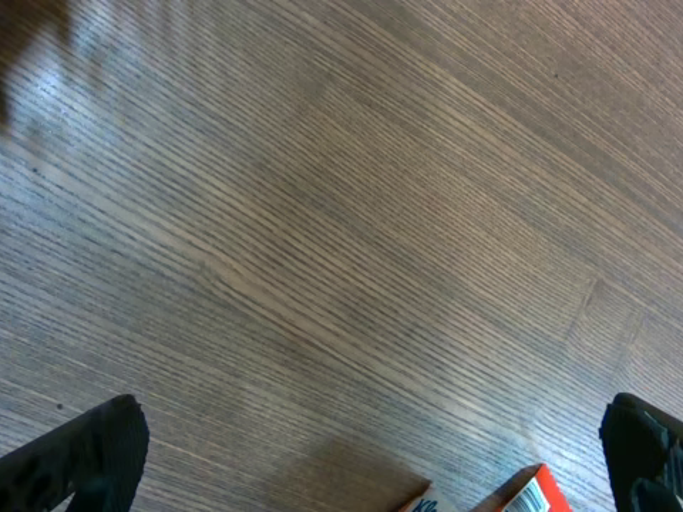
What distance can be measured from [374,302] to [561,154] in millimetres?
121

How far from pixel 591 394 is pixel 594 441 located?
0.024 m

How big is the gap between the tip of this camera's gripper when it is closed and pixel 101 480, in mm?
50

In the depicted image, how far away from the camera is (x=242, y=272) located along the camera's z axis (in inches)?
7.26

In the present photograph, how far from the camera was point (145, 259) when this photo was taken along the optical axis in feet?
0.578

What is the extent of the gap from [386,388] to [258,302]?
0.066 m

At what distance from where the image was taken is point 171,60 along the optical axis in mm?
181

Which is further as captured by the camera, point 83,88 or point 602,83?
point 602,83

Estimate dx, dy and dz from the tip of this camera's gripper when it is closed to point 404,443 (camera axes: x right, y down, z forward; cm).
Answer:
(2.1, 4.7, 10.2)

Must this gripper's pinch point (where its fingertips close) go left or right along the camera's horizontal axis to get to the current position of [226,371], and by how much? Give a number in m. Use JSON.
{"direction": "left", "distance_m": 0.050}

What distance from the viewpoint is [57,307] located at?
0.169 metres

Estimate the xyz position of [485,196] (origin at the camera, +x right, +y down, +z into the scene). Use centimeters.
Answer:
(6.8, -2.8, 21.1)

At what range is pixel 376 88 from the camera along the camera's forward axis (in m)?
0.200

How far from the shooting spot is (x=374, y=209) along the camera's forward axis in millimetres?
198

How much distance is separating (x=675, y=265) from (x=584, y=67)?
11.8 cm

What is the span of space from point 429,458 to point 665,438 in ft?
0.464

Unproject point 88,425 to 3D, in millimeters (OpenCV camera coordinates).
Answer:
(-43, 29, 81)

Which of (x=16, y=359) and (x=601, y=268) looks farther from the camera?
(x=601, y=268)

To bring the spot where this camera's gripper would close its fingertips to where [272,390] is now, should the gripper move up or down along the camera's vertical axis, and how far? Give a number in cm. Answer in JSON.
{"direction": "down", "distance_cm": 1.9}

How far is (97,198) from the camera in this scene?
6.82 inches

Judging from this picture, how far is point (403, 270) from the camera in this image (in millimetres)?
200

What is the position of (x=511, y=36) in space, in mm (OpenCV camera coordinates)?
(83, -107, 217)

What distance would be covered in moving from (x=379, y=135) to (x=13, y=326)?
0.153m

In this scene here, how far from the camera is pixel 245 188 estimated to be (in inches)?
7.32

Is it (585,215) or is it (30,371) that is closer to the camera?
(30,371)
